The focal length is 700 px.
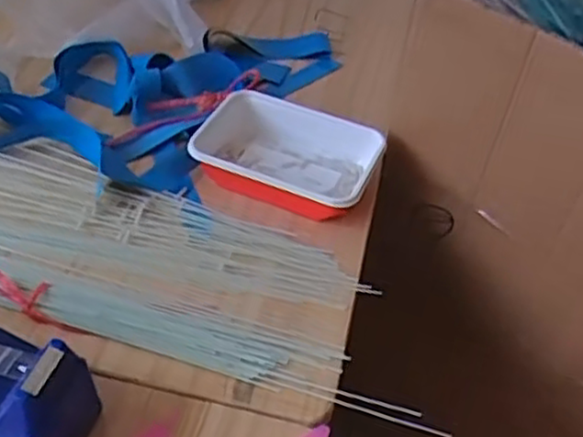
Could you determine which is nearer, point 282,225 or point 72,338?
point 72,338

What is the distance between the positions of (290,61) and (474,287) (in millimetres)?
349

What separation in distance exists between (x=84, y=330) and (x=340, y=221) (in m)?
0.24

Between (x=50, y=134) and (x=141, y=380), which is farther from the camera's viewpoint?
(x=50, y=134)

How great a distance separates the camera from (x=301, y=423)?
1.686ft

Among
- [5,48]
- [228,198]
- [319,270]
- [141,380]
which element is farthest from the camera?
[5,48]

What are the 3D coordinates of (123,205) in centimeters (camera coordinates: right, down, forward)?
(-15.3, -1.2, 64.6)

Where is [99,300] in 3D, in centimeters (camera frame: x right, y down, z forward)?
(-15.3, 6.5, 56.6)

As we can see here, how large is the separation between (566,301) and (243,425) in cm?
34.8

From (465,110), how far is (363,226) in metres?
0.14

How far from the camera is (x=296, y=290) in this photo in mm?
592

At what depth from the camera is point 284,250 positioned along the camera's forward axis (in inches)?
24.42

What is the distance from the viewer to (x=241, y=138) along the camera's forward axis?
72.3 centimetres

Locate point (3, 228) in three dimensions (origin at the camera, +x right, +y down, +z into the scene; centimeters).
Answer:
(-24.9, 0.8, 61.7)

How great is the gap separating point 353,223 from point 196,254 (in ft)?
0.48

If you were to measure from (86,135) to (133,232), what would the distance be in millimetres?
123

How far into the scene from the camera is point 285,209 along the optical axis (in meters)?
0.66

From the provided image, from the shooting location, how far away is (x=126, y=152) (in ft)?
2.31

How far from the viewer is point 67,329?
54.9 centimetres

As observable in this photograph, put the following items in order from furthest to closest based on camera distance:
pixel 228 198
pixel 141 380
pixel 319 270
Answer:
pixel 228 198 > pixel 319 270 > pixel 141 380

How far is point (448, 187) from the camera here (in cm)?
69.1

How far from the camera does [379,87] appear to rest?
2.923 ft
